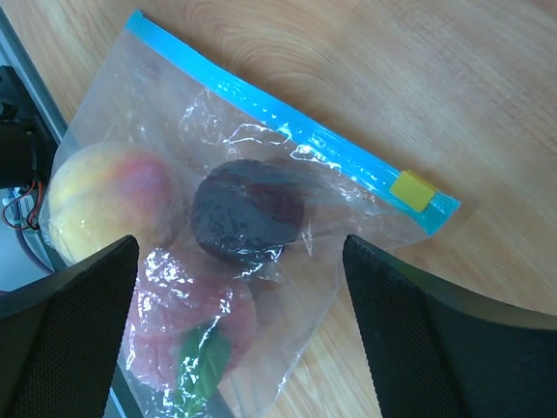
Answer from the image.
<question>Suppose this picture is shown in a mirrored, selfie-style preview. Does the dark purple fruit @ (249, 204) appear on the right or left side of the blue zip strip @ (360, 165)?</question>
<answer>right</answer>
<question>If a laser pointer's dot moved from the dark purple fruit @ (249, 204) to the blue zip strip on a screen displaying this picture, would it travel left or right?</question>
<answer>right</answer>
